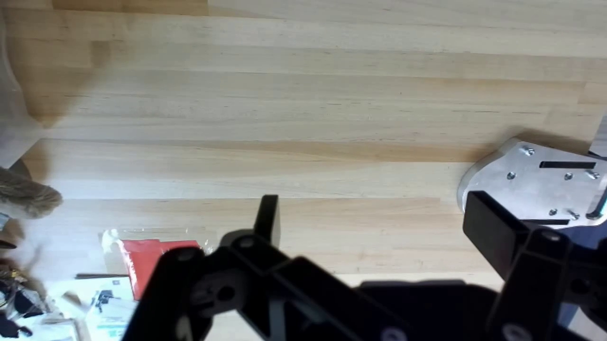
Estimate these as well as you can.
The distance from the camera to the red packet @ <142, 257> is 60 cm.
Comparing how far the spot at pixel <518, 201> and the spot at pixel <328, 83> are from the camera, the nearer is the spot at pixel <328, 83>.
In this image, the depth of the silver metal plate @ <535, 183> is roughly 56 cm.
